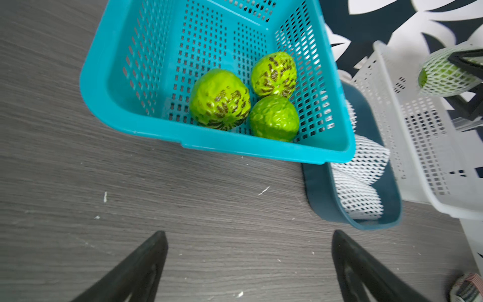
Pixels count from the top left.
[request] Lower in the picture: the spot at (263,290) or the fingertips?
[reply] the spot at (263,290)
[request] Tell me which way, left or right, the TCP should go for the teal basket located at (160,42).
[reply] left
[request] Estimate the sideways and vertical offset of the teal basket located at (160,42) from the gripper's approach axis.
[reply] left 108 millimeters, up 101 millimeters
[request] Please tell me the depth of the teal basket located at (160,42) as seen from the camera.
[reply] 213 millimeters
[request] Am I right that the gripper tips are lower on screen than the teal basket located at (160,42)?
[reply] yes
